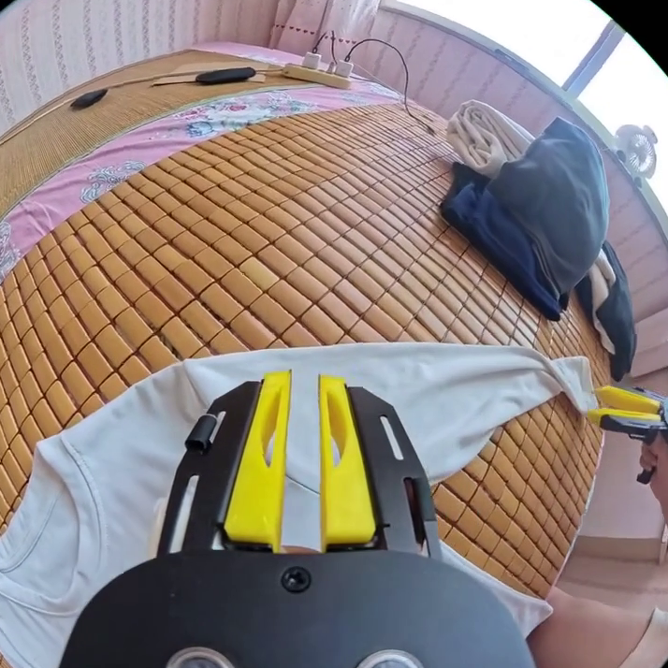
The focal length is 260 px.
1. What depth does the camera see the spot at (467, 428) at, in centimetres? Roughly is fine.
25
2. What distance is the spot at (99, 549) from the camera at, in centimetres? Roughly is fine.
11
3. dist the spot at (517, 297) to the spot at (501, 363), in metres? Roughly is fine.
0.16
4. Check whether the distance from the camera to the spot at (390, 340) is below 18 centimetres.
No
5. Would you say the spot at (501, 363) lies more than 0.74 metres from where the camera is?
No
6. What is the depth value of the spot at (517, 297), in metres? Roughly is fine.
0.39
